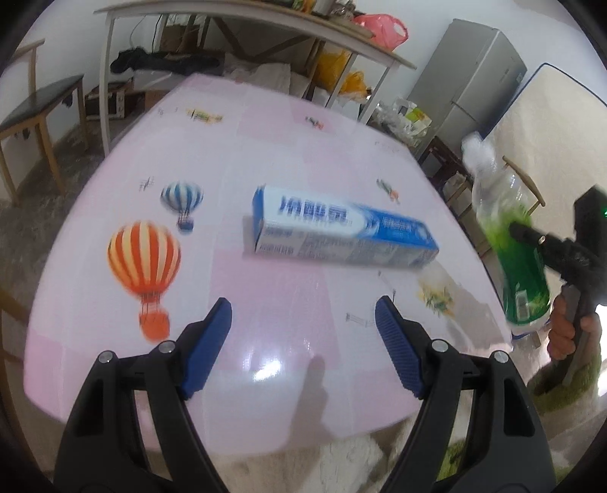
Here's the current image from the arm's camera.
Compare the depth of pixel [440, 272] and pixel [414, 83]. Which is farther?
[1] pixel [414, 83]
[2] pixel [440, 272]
[1] pixel [414, 83]
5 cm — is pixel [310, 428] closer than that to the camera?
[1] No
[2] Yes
[1] No
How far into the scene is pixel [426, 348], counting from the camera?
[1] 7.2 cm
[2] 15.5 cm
[1] 7.2 cm
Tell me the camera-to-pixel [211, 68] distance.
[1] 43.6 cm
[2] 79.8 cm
[2] 79.8 cm
